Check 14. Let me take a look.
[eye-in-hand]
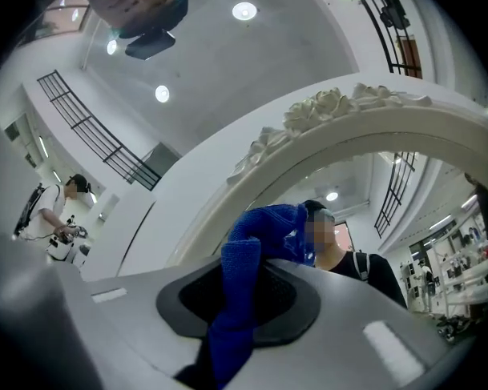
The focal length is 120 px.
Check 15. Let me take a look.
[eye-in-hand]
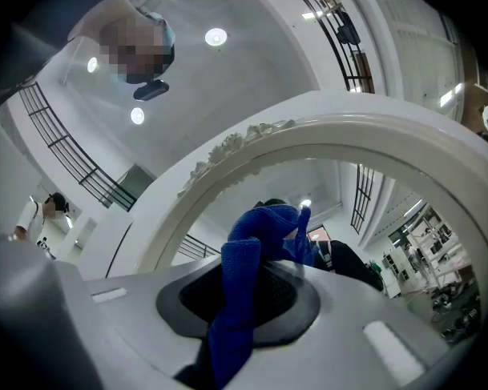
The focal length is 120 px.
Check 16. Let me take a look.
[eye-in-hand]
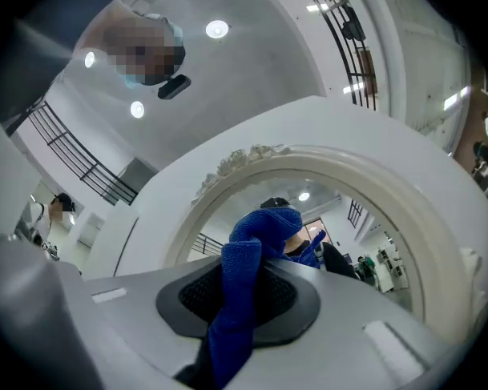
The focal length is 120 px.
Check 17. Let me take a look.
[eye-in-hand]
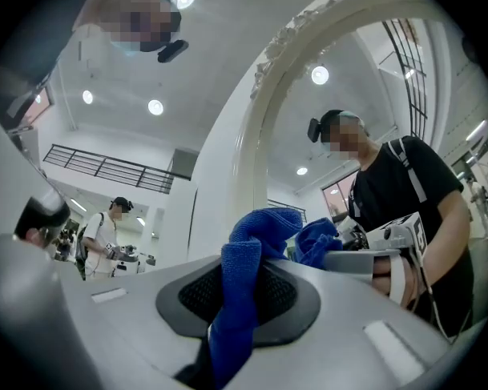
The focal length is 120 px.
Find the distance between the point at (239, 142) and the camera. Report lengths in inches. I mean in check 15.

10.0 inches

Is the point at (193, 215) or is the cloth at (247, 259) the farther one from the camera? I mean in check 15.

The point at (193, 215)

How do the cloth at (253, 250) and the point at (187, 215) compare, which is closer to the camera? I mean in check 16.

The cloth at (253, 250)

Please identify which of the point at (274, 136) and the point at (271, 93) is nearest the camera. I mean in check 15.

The point at (274, 136)

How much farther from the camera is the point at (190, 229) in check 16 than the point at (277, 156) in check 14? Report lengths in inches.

6.8 inches

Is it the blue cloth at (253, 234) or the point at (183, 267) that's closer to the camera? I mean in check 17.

The point at (183, 267)

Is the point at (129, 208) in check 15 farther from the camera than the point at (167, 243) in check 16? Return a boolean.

True

